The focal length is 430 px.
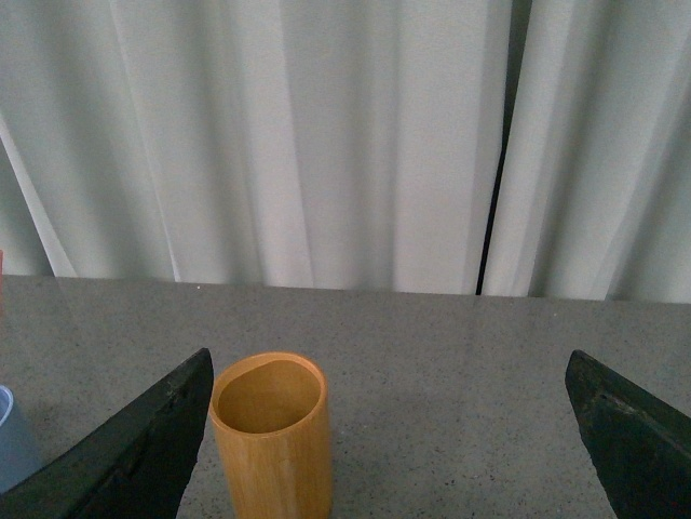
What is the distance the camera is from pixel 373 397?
0.460 meters

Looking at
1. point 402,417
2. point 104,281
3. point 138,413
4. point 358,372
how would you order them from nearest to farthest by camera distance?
point 138,413 < point 402,417 < point 358,372 < point 104,281

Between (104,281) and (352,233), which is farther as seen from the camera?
(104,281)

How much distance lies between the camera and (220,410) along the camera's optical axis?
29.6 cm

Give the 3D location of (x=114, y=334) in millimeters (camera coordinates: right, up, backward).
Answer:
(-304, -91, -561)

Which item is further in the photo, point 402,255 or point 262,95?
point 402,255

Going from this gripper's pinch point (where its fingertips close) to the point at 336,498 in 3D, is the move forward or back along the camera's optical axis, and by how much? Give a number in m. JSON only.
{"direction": "forward", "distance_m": 0.262}

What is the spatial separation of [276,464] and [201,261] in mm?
437

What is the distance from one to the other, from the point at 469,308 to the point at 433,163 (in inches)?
8.18

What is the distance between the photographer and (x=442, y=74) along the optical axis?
0.474 metres

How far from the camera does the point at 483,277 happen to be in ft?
2.124

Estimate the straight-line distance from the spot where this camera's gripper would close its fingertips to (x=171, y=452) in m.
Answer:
0.047

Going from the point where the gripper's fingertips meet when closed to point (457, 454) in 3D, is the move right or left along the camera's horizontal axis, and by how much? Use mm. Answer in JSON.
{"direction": "right", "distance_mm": 95}

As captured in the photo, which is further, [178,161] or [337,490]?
[178,161]

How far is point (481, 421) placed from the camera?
431 millimetres

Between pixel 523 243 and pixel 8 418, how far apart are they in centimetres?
57.3

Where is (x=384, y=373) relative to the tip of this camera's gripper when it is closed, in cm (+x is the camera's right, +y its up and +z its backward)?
(3.6, -10.2, -39.2)

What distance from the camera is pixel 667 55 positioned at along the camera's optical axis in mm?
450

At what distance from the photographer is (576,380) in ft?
0.317

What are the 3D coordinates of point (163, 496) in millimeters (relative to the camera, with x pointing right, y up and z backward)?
(-34, -43, -79)

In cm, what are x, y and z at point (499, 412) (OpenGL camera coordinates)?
(15.7, -15.2, -44.0)

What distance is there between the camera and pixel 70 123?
1.859 ft

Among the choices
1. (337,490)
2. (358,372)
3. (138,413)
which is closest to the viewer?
(138,413)

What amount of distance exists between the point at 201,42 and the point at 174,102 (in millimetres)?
78

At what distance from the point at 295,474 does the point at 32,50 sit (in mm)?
576

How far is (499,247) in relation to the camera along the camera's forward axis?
1.952 ft

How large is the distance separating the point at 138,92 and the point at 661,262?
73.9cm
